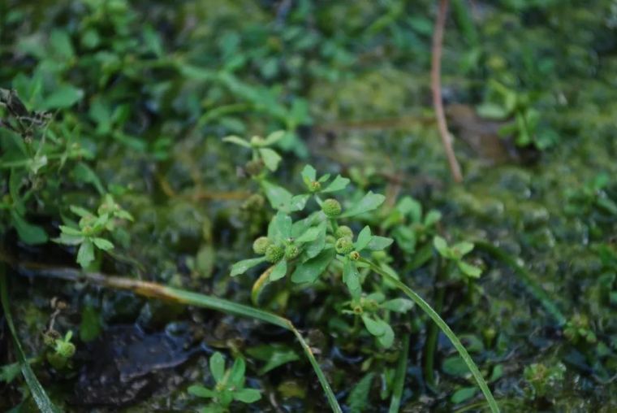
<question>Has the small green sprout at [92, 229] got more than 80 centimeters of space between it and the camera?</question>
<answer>nope</answer>
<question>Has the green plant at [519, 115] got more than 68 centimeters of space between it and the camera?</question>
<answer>nope</answer>
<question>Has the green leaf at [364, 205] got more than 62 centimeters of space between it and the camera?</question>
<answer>nope</answer>
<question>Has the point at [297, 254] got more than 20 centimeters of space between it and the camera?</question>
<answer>yep</answer>
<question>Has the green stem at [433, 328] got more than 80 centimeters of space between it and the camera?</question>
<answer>nope</answer>
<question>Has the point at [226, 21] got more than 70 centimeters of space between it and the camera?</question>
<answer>nope</answer>
